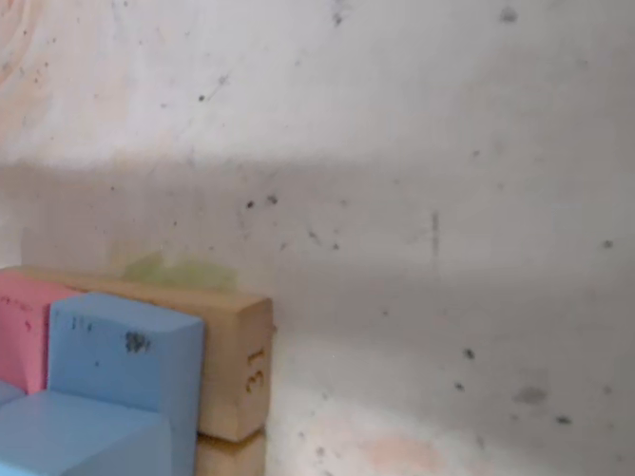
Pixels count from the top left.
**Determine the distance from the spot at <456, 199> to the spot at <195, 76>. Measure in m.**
0.057 meters

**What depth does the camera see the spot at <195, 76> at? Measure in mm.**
137 millimeters

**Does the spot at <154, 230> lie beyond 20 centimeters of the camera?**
No

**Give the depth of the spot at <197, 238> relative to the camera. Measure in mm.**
140 millimeters

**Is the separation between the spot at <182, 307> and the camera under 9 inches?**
Yes

